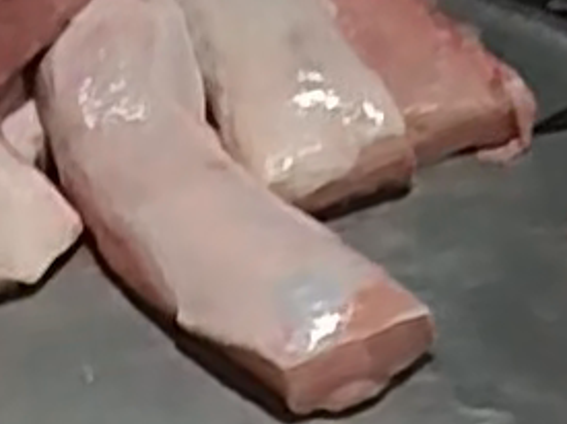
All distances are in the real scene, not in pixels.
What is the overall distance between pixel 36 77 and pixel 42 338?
0.234 meters

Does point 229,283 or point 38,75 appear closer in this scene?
point 229,283

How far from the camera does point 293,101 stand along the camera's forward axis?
40.98 inches

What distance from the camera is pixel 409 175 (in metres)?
1.048

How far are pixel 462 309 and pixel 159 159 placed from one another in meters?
0.233

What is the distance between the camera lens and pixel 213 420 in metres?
0.839

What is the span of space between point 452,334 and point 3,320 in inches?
11.57

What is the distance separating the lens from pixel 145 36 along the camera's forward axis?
41.21 inches

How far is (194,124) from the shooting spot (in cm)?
101.3

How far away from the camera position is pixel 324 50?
1061 mm

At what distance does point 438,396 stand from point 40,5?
0.409 meters

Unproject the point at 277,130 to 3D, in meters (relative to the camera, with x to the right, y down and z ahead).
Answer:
(-0.005, -0.060, 1.039)

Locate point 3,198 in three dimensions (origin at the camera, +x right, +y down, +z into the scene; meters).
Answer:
(-0.193, -0.009, 0.952)

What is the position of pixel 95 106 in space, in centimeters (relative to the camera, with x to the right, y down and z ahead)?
(-13.7, -7.8, 101.8)

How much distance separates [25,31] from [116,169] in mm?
125

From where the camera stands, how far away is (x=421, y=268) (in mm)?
985

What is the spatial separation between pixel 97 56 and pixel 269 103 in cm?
13.4

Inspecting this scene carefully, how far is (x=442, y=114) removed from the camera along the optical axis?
1102mm

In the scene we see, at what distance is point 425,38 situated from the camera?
115.7 cm
